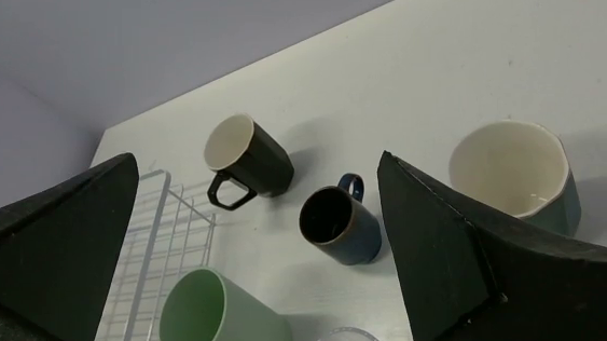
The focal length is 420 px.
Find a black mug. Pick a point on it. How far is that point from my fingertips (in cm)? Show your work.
Where the fingertips would meet: pixel (255, 164), depth ≈ 14.9 cm
Black mug: pixel (246, 158), depth ≈ 51.1 cm
Ahead = object depth - fingertip depth = 51.1 - 14.9 = 36.2 cm
Right of the fingertips ≈ -2.4 cm
Down from the fingertips ≈ 3.7 cm
Straight-line distance = √(ahead² + right² + down²) = √(36.2² + (-2.4)² + 3.7²) = 36.5 cm
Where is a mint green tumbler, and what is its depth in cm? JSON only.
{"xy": [238, 327], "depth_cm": 38.0}
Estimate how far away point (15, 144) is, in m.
0.916
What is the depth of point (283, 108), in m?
0.687
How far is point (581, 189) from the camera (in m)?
0.373
